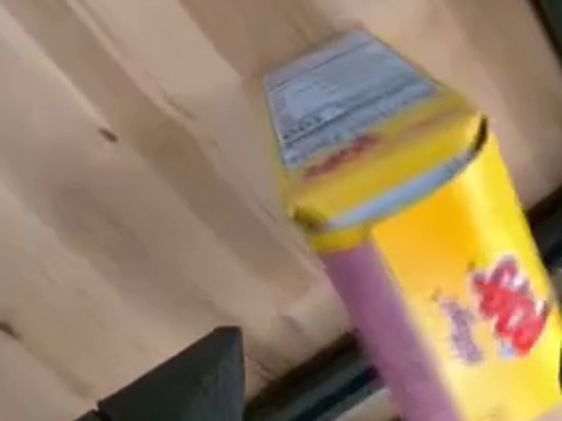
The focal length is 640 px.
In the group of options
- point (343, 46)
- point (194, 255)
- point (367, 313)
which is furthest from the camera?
point (194, 255)

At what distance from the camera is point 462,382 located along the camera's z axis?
0.124 m

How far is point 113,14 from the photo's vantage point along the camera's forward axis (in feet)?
0.701

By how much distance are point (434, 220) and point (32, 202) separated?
0.169 m

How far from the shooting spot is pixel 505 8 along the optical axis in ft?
0.719

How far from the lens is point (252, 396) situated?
0.303 feet

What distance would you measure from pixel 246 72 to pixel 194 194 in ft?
0.158

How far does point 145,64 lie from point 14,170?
5.9 cm

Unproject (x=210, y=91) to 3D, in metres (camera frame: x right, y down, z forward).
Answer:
(-0.023, -0.040, 0.225)

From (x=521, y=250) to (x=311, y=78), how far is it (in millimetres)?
90

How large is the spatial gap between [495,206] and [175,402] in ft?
0.216

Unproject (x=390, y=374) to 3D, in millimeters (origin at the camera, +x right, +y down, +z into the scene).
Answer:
(22, 33, 126)

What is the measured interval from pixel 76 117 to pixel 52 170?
0.021 metres

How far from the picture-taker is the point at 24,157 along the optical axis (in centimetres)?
22.9

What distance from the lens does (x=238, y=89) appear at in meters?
0.225

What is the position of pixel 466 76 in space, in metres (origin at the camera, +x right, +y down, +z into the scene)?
(0.067, -0.048, 0.228)

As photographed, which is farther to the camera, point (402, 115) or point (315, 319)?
point (315, 319)

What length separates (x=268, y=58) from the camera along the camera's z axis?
22.2 centimetres

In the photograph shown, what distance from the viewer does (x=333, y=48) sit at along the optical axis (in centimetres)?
20.8

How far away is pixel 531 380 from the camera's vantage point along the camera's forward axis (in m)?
0.126

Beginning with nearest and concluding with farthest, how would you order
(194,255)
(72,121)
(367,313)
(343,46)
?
(367,313) → (343,46) → (72,121) → (194,255)

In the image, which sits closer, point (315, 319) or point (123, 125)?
point (123, 125)

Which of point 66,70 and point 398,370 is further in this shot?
point 66,70
